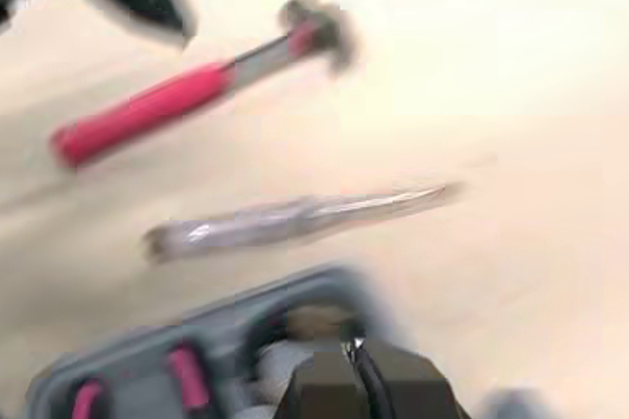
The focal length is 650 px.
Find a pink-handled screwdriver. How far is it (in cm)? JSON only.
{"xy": [314, 23], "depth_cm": 39.0}
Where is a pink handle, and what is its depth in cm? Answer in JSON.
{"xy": [194, 89], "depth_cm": 36.3}
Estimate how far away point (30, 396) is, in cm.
22.2
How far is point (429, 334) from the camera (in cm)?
22.2
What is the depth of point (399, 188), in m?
0.286
